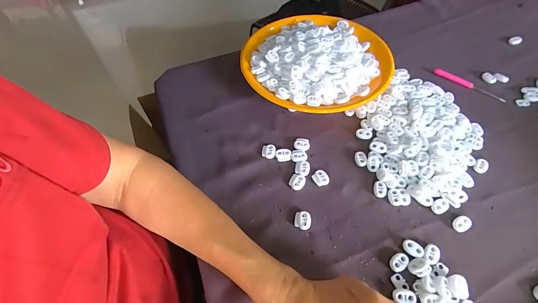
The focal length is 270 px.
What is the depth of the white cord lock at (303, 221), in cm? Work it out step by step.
Endpoints: (303, 210), (303, 230)
Physical size ≈ 2.3 cm
Apparent size = 230 - 210 = 20 px
Depth = focal length * physical size / apparent size = 270 * 2.3 / 20 = 31.1 cm
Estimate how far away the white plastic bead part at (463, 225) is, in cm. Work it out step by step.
Endpoints: (451, 224), (472, 224)
Physical size ≈ 2.4 cm
Apparent size = 472 - 451 = 21 px
Depth = focal length * physical size / apparent size = 270 * 2.4 / 21 = 30.9 cm
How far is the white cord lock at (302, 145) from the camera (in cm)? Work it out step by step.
Endpoints: (293, 144), (310, 144)
Physical size ≈ 2.4 cm
Apparent size = 310 - 293 = 17 px
Depth = focal length * physical size / apparent size = 270 * 2.4 / 17 = 38.1 cm
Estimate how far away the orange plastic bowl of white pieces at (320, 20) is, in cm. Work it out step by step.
Endpoints: (239, 63), (394, 63)
Physical size ≈ 25.7 cm
Apparent size = 394 - 239 = 155 px
Depth = focal length * physical size / apparent size = 270 * 25.7 / 155 = 44.8 cm
